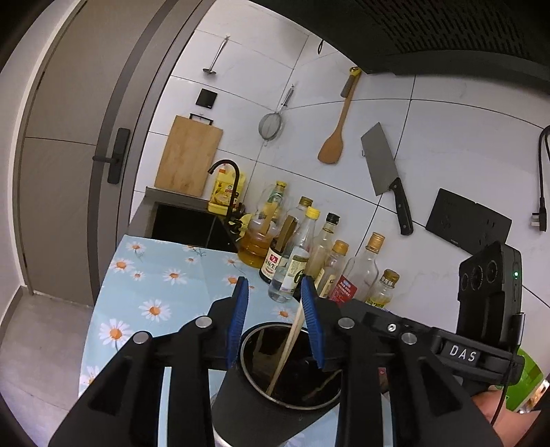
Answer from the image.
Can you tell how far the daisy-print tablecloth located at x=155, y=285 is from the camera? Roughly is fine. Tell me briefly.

Somewhere near 0.39 metres.

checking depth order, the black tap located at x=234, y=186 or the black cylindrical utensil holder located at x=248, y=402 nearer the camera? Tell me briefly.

The black cylindrical utensil holder is closest.

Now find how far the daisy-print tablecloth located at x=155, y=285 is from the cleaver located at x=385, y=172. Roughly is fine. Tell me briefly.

roughly 0.57 metres

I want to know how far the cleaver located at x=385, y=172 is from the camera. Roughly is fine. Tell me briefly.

Maybe 0.43 metres.

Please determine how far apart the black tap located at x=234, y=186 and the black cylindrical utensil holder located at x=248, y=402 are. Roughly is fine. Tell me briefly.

My estimate is 0.91 metres.

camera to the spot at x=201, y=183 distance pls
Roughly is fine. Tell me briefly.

1.01 metres.

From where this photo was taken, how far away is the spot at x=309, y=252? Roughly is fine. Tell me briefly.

I'd estimate 0.50 metres.

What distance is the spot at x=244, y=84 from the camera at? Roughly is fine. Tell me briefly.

About 0.89 metres.

